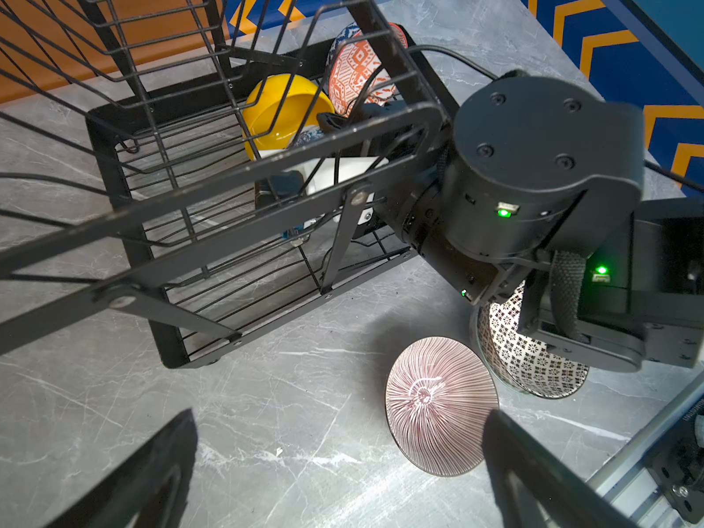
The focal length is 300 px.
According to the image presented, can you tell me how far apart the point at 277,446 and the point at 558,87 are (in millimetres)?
349

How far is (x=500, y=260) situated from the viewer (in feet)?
0.552

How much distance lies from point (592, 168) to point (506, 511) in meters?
0.115

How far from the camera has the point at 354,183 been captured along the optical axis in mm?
154

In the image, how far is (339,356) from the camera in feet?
1.122

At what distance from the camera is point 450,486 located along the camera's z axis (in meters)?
0.323

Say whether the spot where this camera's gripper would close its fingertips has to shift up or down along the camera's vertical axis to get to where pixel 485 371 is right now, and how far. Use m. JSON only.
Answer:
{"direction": "down", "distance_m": 0.051}

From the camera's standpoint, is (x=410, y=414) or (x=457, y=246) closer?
(x=457, y=246)

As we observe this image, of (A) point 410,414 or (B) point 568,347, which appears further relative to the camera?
(A) point 410,414

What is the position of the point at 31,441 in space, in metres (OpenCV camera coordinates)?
(-0.308, 0.159, 0.276)

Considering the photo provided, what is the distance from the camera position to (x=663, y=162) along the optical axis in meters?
0.552

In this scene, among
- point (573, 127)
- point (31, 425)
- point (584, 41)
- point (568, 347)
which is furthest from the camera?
point (584, 41)

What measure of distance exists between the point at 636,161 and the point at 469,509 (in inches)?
13.64

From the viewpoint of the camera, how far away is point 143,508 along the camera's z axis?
67 mm

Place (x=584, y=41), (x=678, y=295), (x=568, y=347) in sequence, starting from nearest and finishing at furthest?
(x=678, y=295), (x=568, y=347), (x=584, y=41)

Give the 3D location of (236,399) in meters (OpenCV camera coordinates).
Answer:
(-0.124, 0.134, 0.314)

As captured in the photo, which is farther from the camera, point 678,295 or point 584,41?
point 584,41

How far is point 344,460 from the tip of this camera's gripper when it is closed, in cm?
26.2

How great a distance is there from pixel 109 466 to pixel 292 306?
0.732 ft

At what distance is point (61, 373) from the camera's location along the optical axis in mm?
295

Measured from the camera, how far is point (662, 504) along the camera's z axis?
0.355m

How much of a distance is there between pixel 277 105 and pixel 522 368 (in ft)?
1.224

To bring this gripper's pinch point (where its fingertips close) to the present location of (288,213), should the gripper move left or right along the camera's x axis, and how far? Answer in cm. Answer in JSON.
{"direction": "left", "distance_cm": 2.8}

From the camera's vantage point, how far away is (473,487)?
1.071 feet

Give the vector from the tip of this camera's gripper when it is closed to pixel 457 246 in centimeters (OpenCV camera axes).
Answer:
(6.4, -5.9, 7.7)

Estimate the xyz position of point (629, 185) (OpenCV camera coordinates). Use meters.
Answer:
(0.103, -0.027, 0.113)

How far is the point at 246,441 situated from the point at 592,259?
328 millimetres
